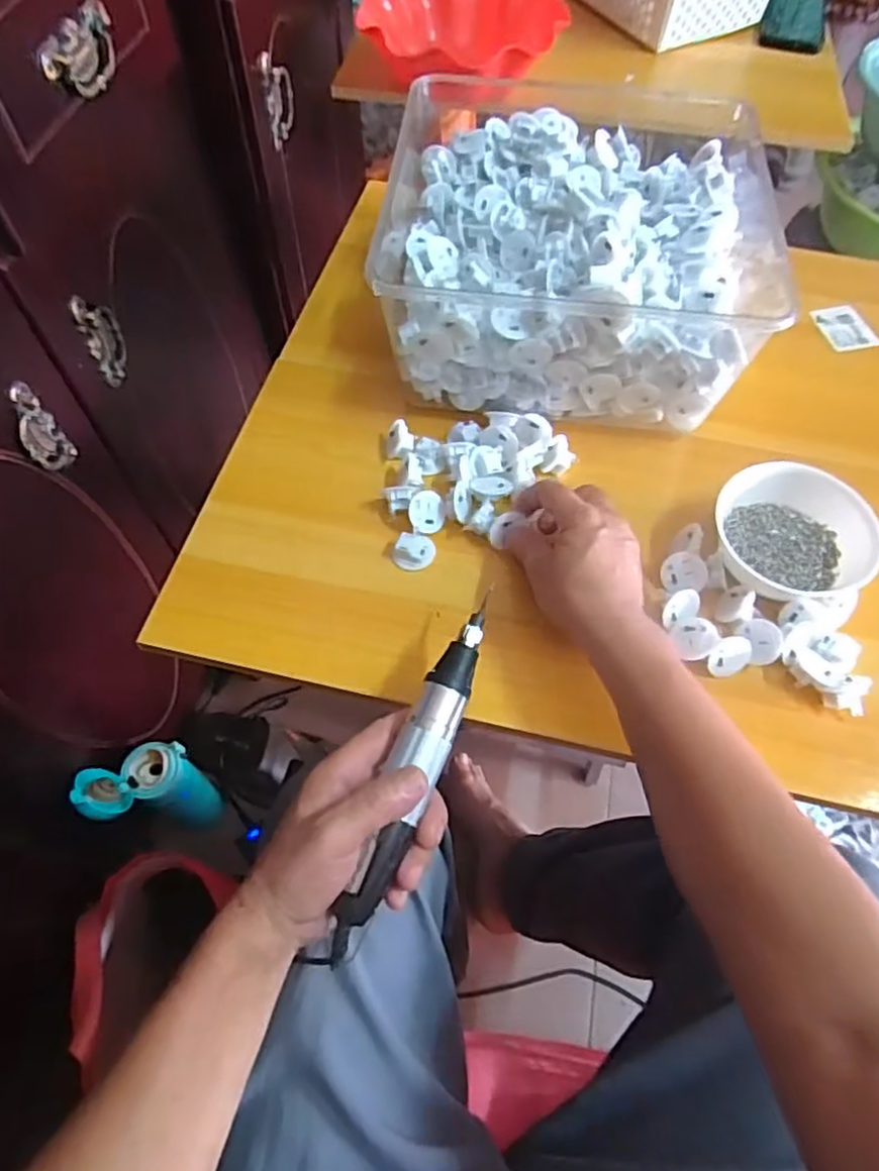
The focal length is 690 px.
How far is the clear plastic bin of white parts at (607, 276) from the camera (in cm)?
62.3
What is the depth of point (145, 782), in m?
0.767
